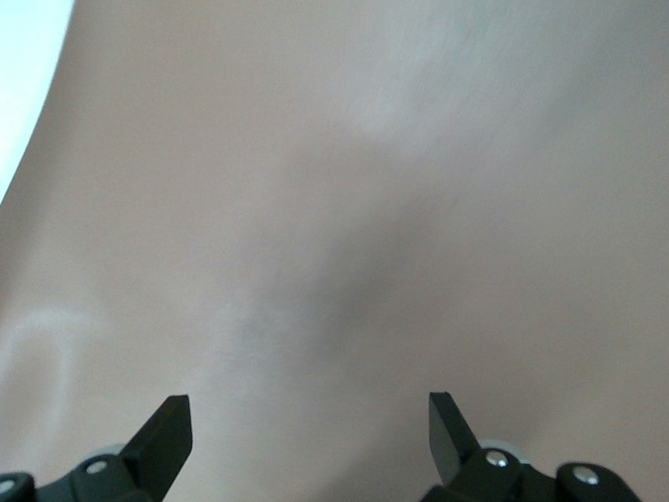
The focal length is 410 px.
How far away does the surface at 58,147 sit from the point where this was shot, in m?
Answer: 0.339 m.
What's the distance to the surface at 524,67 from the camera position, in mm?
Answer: 277 mm.
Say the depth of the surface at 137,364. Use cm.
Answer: 38.9 cm.
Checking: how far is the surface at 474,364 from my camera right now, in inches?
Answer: 13.5 in.
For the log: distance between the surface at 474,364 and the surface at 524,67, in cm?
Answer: 23.3 cm.
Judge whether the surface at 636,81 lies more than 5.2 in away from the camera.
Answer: Yes.
